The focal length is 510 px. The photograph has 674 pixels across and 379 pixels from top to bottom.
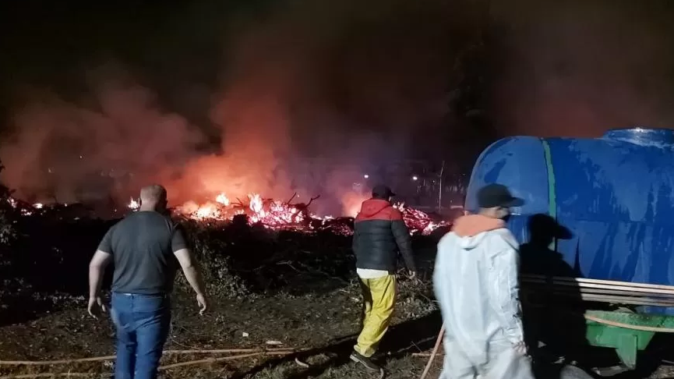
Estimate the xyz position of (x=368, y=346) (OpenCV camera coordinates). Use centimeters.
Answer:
(36, 179, 581)

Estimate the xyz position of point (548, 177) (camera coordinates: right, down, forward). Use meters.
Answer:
(1.85, -0.11, 4.46)

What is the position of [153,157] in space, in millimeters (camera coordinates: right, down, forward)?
(-7524, -1294, 21181)

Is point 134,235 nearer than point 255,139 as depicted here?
Yes

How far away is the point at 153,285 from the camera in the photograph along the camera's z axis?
4.19m

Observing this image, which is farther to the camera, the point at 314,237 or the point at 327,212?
the point at 327,212

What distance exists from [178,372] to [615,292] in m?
4.43

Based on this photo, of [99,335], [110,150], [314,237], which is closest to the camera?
[99,335]

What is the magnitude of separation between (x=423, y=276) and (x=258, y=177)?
13.1 meters

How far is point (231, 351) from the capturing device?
6132 mm

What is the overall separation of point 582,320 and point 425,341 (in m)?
2.83

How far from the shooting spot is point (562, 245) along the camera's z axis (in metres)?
4.38

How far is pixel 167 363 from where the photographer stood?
5826 millimetres

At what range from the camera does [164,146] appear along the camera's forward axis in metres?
21.3

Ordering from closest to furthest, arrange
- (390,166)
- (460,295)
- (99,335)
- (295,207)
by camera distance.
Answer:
(460,295), (99,335), (295,207), (390,166)

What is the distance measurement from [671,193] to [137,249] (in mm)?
4510

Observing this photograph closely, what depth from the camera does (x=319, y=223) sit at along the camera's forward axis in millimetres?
15636

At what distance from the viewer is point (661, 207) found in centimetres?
428

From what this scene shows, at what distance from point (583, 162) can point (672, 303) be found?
137 centimetres

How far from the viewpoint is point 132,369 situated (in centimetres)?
436

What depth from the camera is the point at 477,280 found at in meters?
3.54

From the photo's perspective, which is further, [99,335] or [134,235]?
[99,335]

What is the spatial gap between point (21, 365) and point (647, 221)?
651cm
